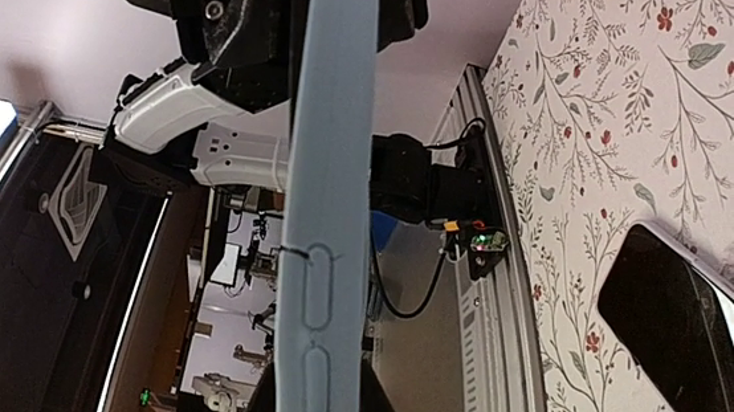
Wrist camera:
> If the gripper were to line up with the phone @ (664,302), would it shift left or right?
Right
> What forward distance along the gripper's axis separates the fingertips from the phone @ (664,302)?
0.077 m
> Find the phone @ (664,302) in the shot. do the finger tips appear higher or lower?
Lower
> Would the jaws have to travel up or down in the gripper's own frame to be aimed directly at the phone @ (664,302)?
Down
